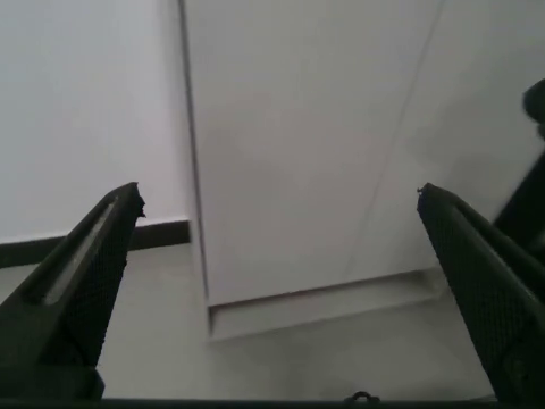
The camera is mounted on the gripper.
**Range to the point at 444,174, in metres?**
Depth: 0.409 m.

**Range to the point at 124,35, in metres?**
Depth: 0.405 m.

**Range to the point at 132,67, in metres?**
Depth: 0.428 m.

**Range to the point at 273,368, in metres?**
Depth: 0.531 m.

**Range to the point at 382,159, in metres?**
Depth: 0.366 m.

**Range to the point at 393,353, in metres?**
Depth: 0.573 m.

